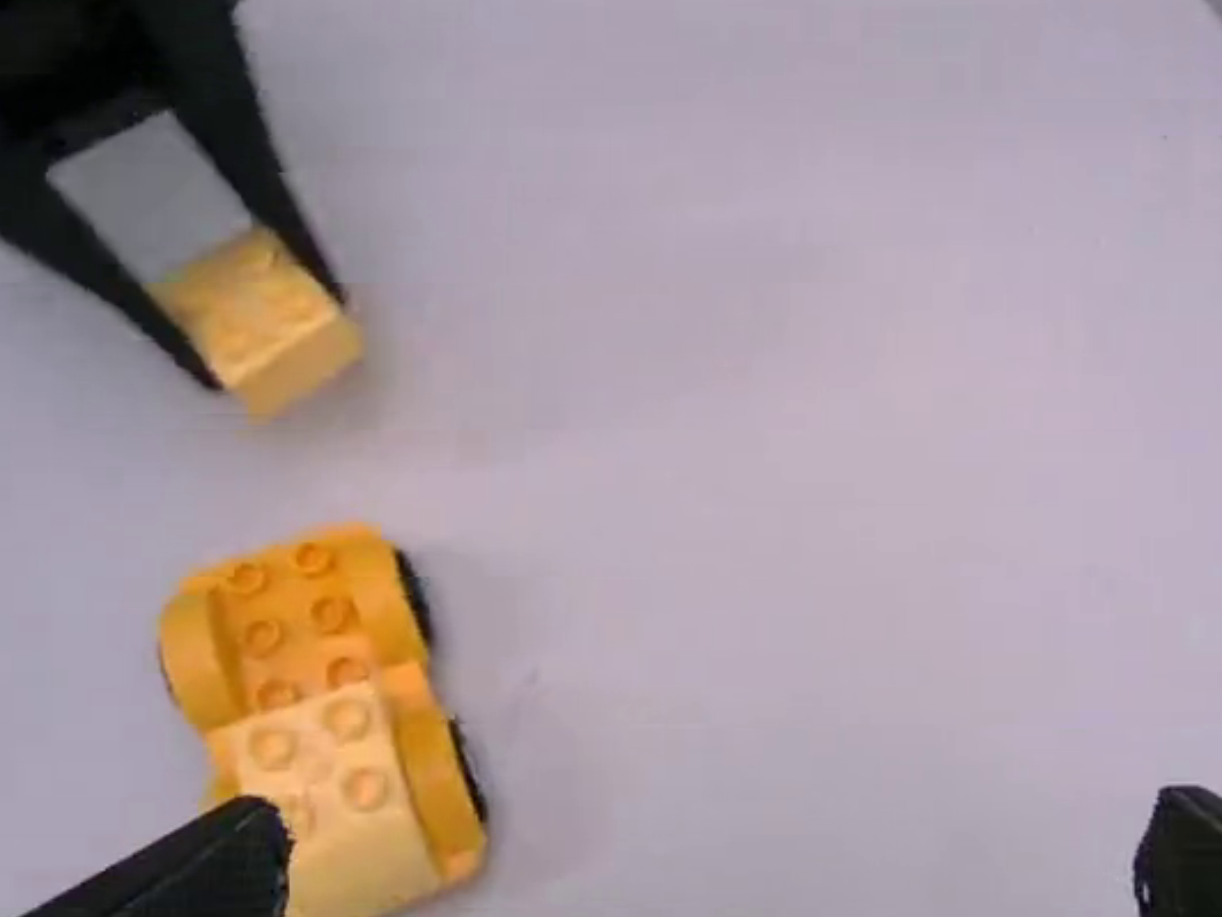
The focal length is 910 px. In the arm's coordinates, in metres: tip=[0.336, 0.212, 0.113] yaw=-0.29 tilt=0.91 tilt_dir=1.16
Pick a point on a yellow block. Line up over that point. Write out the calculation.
Yellow block: pixel (265, 325)
Where the gripper would land: (635, 903)
Gap right in the image: about -0.098 m
Gap up in the image: about 0.128 m
Image right, in the arm's axes = (cos(yaw), sin(yaw)) = (cos(-0.29), sin(-0.29)) = (0.958, -0.286)
Image up, in the arm's axes = (-sin(yaw), cos(yaw)) = (0.286, 0.958)
Move = gap right * image right + gap up * image up = -0.098 * (0.958, -0.286) + 0.128 * (0.286, 0.958) = (-0.057, 0.151) m
Goal = tip + move = (0.336, 0.212) + (-0.057, 0.151) = (0.279, 0.363) m
Distance to move = sqrt((-0.057)^2 + 0.151^2) = 0.161 m
Lined up before moving (within 0.02 m)? 0.161 >= 0.02, so no
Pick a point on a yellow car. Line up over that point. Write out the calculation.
Yellow car: pixel (295, 646)
Where the gripper would land: (635, 903)
Gap right in the image: about -0.086 m
Gap up in the image: about 0.057 m
Image right, in the arm's axes = (cos(yaw), sin(yaw)) = (cos(-0.29), sin(-0.29)) = (0.958, -0.286)
Image up, in the arm's axes = (-sin(yaw), cos(yaw)) = (0.286, 0.958)
Move = gap right * image right + gap up * image up = -0.086 * (0.958, -0.286) + 0.057 * (0.286, 0.958) = (-0.066, 0.079) m
Goal = tip + move = (0.336, 0.212) + (-0.066, 0.079) = (0.270, 0.291) m
Distance to move = sqrt((-0.066)^2 + 0.079^2) = 0.103 m
Lined up before moving (within 0.02 m)? 0.103 >= 0.02, so no
